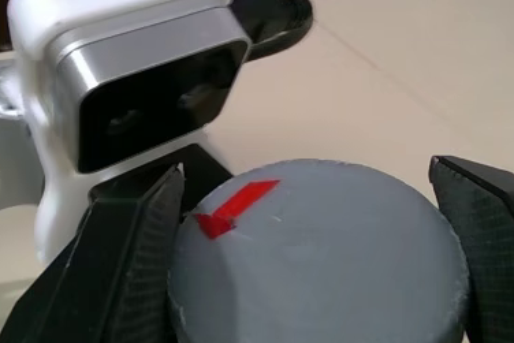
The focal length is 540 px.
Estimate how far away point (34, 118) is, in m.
0.129
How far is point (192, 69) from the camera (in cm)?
11.4
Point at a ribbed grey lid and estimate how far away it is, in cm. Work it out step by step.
Location: (319, 313)
Endpoints: (170, 293), (466, 293)
Apparent span = 466 - 170 = 296 px
Real span ≈ 4.3 cm
Distance from the camera = focal length × real span / apparent span = 540 × 4.3 / 296 = 7.8 cm
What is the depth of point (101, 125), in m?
0.112
